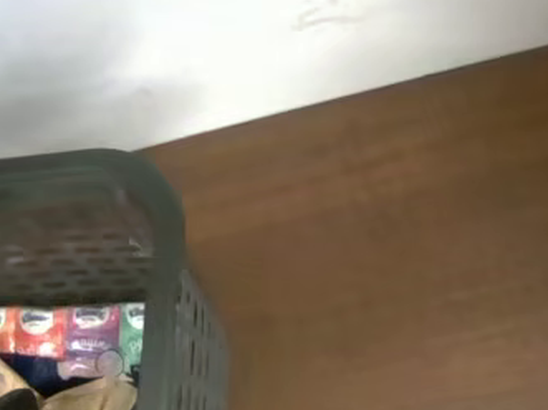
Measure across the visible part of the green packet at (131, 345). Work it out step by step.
Real size ~ 6.2 cm
Edge pixels: (130, 371), (133, 303)
Size in the image = sqrt((133 - 130)**2 + (371 - 303)**2) = 68 px
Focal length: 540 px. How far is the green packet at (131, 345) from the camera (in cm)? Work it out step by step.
Depth = focal length * real size / size in the image = 540 * 6.2 / 68 = 49.2 cm
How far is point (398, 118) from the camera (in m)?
0.664
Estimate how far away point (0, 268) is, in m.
0.486
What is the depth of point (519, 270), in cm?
56.5
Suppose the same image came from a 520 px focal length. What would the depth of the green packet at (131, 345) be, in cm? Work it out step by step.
Depth = focal length * real size / size in the image = 520 * 6.2 / 68 = 47.4 cm
